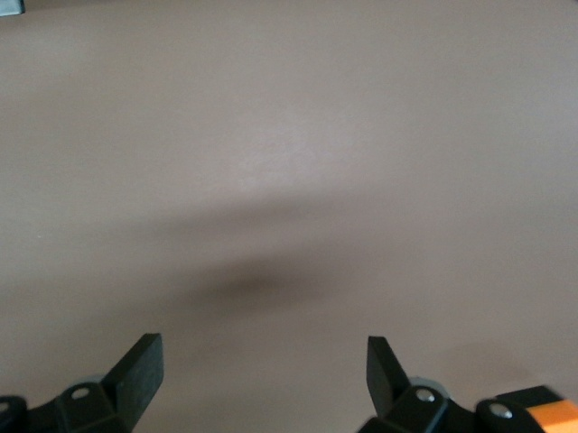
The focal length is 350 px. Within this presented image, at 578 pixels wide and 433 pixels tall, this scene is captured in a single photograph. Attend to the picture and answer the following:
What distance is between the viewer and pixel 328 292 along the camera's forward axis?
418 millimetres

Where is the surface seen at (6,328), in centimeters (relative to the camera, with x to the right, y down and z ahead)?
(-32.3, 12.6, 39.3)

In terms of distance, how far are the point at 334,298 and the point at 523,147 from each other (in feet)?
0.95

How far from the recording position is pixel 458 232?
0.42m

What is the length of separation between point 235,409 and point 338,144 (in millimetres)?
343

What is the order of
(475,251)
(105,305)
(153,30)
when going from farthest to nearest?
(475,251)
(105,305)
(153,30)

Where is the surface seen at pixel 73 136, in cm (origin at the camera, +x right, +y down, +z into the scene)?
(-23.8, -8.9, 37.8)

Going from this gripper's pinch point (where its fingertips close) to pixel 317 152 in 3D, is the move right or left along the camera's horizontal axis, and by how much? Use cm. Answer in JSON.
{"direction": "right", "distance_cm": 4.1}

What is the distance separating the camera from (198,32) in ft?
1.24

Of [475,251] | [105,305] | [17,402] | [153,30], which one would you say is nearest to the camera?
[17,402]

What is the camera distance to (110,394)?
0.370 feet

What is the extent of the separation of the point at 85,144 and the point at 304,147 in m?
0.24

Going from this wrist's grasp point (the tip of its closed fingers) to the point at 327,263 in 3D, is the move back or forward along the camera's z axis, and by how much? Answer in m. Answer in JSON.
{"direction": "forward", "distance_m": 0.250}

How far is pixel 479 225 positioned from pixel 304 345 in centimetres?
25.7

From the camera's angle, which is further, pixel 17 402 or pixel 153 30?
pixel 153 30

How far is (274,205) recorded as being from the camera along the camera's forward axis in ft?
1.32

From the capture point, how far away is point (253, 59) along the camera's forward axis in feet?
1.26

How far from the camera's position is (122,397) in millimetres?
115

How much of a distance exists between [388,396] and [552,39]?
48.0 centimetres

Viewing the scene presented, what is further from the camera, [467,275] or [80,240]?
[467,275]

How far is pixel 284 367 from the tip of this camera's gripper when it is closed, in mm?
287

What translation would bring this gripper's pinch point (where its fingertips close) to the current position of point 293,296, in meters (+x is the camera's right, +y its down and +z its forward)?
(0.013, 0.033, 0.251)

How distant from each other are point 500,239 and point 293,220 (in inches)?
10.15

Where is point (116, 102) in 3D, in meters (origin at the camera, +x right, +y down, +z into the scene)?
(-0.191, -0.126, 0.378)

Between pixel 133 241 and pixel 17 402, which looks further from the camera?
pixel 133 241

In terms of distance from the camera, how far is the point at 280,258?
1.342 feet

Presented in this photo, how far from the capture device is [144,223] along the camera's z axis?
0.39 m
